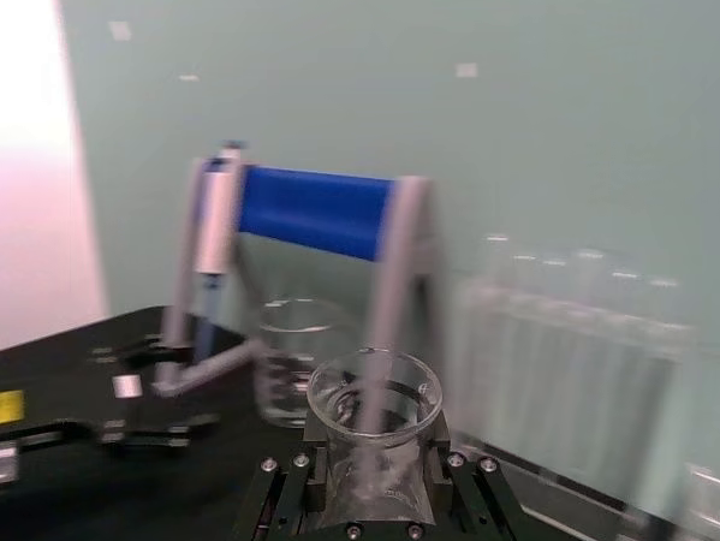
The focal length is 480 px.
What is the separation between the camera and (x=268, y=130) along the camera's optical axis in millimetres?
589

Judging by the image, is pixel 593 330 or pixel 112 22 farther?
pixel 112 22

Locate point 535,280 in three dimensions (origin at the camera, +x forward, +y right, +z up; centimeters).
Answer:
(36.6, 13.5, -0.8)

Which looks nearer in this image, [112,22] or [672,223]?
[672,223]

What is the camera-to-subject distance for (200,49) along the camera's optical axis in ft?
2.086

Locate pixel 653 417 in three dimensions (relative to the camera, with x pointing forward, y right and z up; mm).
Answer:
(384, 239, -120)

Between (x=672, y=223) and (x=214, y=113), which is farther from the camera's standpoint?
(x=214, y=113)

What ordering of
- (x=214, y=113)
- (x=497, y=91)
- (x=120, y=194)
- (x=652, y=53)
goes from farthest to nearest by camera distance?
(x=120, y=194) > (x=214, y=113) > (x=497, y=91) > (x=652, y=53)

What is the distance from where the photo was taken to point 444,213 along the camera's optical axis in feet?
1.521

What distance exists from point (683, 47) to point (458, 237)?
220 millimetres

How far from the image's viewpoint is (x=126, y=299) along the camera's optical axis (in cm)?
97.2

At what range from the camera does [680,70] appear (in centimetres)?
32.4

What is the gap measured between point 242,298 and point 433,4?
414mm

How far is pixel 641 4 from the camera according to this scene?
1.080 ft

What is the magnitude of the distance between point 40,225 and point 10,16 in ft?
1.208

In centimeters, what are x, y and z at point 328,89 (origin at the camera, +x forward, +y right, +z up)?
(51.6, -3.4, 19.7)

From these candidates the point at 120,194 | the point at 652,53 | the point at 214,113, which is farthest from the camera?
the point at 120,194

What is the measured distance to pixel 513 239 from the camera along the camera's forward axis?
42.6 centimetres

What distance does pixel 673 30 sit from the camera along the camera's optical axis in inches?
12.65

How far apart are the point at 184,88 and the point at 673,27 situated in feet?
1.947

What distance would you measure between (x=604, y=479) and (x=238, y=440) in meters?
0.348

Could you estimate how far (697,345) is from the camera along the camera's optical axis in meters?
0.355

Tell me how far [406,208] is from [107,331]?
55.9cm
